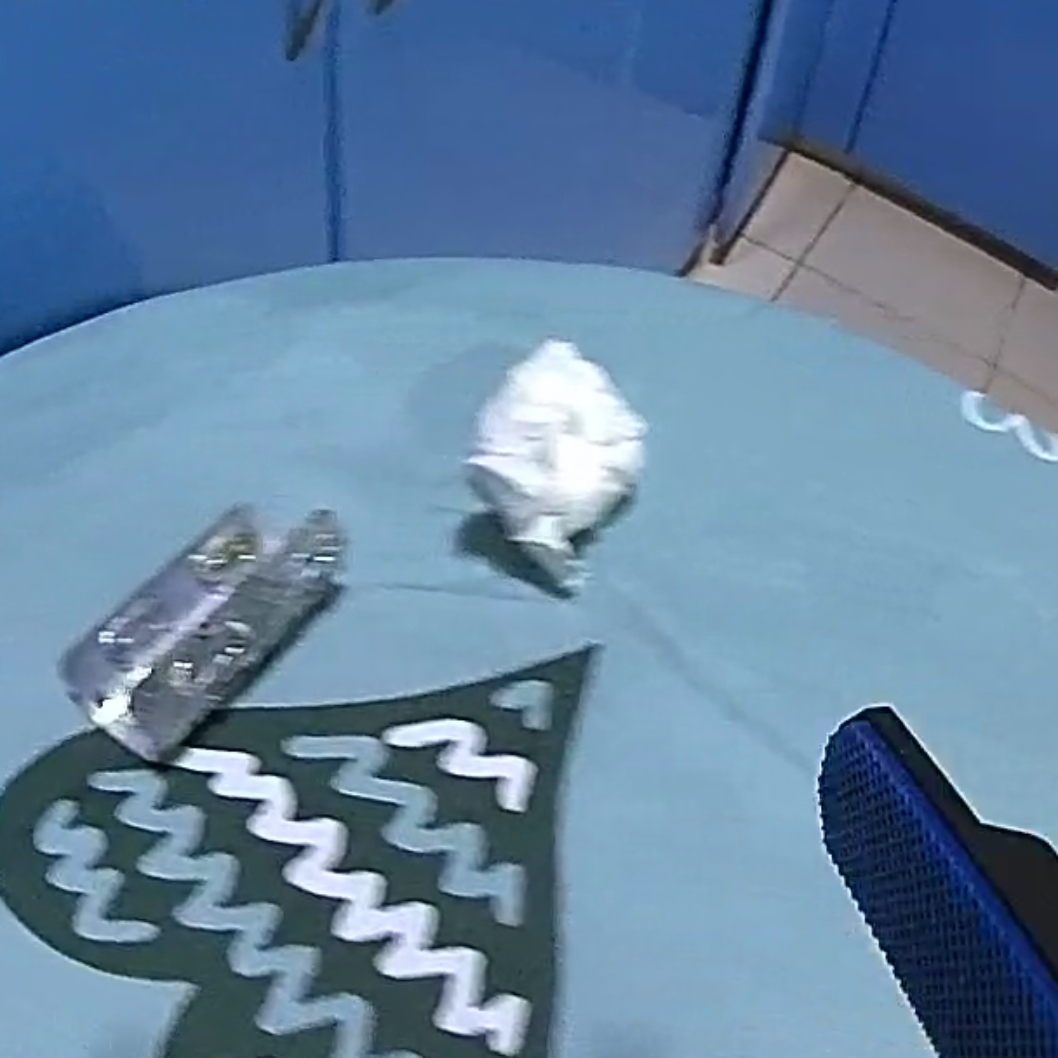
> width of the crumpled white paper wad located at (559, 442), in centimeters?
4.9 centimeters
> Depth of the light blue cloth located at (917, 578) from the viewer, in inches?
Around 11.6 inches.
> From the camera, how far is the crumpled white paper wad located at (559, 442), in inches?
Depth: 11.5 inches.
